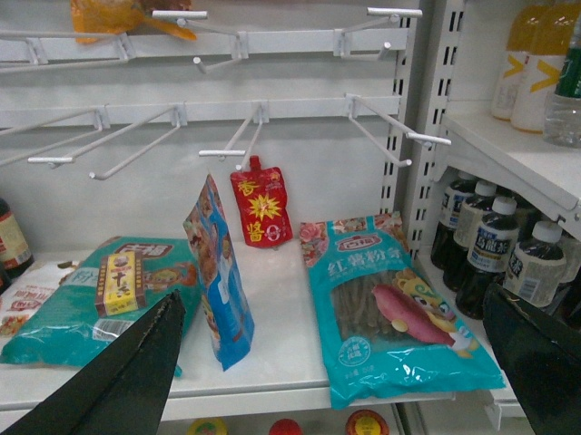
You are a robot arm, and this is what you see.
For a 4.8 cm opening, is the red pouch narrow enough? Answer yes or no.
No
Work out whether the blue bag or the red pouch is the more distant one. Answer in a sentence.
The red pouch is more distant.
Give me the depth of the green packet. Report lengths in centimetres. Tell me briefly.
45.8 cm, roughly.
